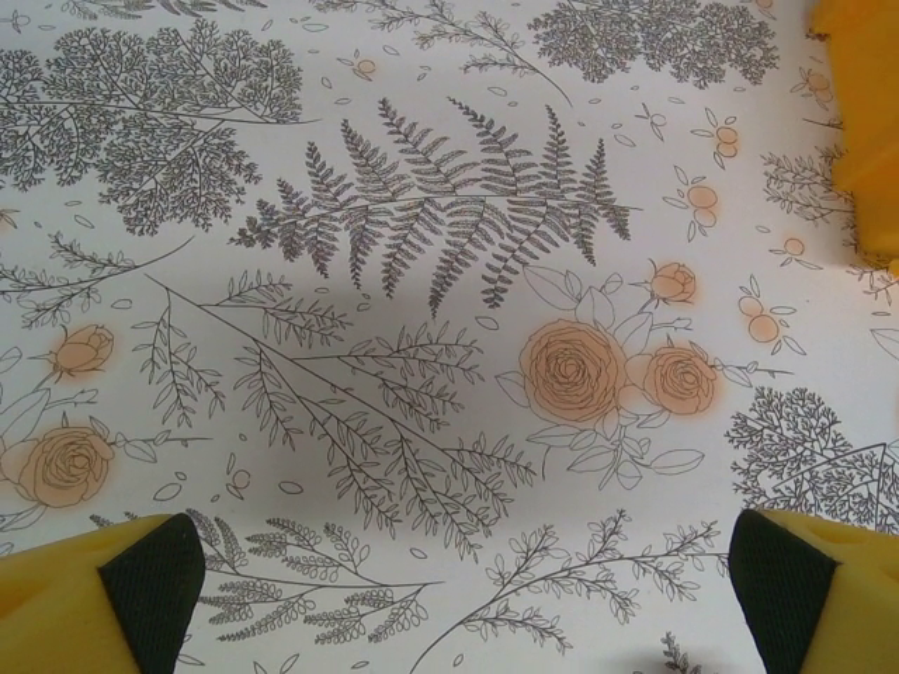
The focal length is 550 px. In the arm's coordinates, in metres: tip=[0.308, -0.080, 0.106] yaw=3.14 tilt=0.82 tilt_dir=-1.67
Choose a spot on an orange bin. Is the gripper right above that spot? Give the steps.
Orange bin: at (863, 27)
Where the gripper would land: (435, 542)
Offset right in the picture ~ 0.189 m
Offset up in the picture ~ 0.210 m
Picture right, in the arm's axes = (cos(yaw), sin(yaw)) = (cos(3.14), sin(3.14)) = (-1.000, 0.002)
Picture up, in the arm's axes = (-sin(yaw), cos(yaw)) = (-0.002, -1.000)
Move = offset right * picture right + offset up * picture up = 0.189 * (-1.000, 0.002) + 0.210 * (-0.002, -1.000) = (-0.189, -0.210) m
Goal = tip + move = (0.308, -0.080) + (-0.189, -0.210) = (0.119, -0.290) m
Distance to move = sqrt((-0.189)**2 + (-0.210)**2) = 0.283 m
Lined up (within 0.02 m)? 0.283 >= 0.02, so no
